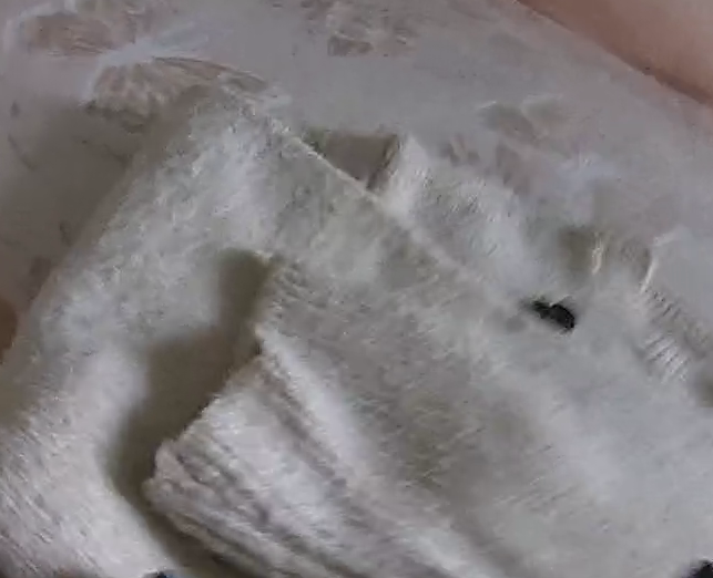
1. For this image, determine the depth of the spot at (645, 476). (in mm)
The spot at (645, 476) has a depth from the camera of 214 mm.
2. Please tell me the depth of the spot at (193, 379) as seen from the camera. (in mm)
The camera depth at the spot at (193, 379) is 169 mm.
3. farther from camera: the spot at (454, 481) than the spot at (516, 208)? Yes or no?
No.
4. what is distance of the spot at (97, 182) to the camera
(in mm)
The spot at (97, 182) lies at roughly 215 mm from the camera.
